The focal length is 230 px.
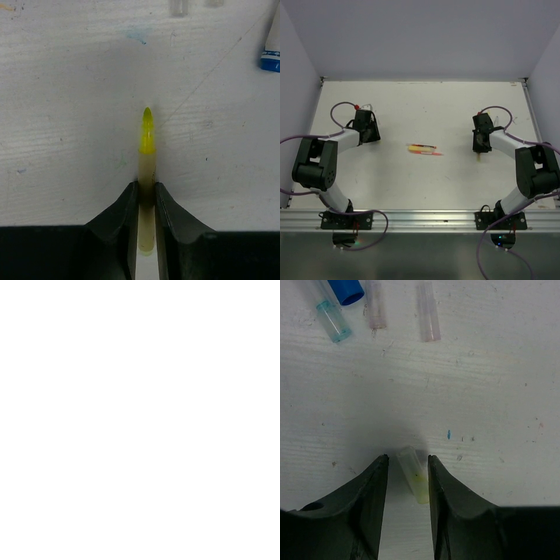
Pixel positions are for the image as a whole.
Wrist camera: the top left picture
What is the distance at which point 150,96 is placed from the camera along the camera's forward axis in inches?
5.16

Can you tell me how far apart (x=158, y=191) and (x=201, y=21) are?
92 mm

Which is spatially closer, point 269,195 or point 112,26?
point 112,26

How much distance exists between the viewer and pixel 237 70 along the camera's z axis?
128 mm

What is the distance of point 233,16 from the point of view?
118mm

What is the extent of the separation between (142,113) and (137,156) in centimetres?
2.7

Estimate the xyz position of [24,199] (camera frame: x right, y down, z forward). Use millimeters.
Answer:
(-76, 39, 151)

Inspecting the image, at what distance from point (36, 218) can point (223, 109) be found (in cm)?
14.1

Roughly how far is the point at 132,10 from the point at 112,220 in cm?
10.0

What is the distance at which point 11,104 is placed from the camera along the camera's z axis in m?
0.13

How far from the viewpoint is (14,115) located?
0.13 meters

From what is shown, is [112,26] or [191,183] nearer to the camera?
[112,26]

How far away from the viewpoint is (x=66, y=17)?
11.6 centimetres

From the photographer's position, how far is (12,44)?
0.392ft

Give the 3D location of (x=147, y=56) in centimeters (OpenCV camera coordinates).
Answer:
(0.4, -4.5, 12.4)

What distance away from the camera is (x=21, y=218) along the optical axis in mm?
156

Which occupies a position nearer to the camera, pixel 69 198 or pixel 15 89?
pixel 15 89
